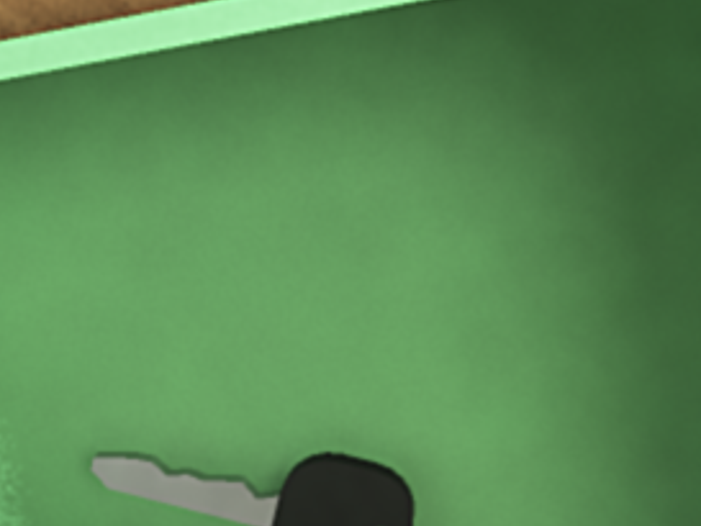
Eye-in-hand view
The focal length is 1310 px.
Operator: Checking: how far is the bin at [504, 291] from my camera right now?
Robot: 18.4 centimeters.
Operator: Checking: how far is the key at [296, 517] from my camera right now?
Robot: 19.1 centimeters.
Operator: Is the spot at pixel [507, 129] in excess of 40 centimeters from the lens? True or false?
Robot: False.
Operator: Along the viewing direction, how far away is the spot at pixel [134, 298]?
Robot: 18.9 centimeters.
